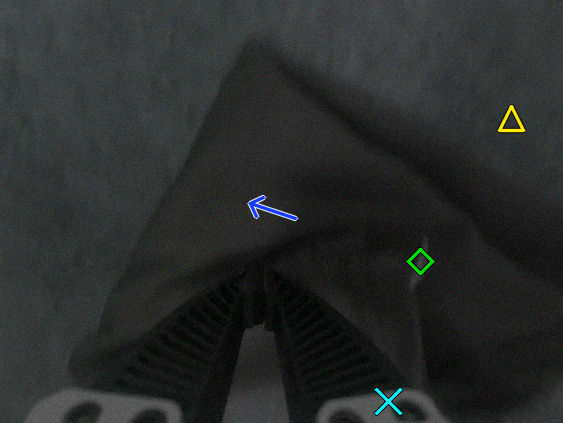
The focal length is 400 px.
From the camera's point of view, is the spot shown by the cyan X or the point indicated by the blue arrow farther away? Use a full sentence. When the point indicated by the blue arrow and the spot shown by the cyan X are compared by camera distance, the farther is the point indicated by the blue arrow.
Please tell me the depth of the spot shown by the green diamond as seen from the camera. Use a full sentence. The z-distance from the camera to the spot shown by the green diamond is 14.8 centimetres.
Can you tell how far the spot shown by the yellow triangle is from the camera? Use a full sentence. The distance from the camera to the spot shown by the yellow triangle is 15.7 centimetres.
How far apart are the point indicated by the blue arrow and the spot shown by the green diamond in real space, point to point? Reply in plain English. Straight-line distance, the point indicated by the blue arrow to the spot shown by the green diamond: 6.6 centimetres.
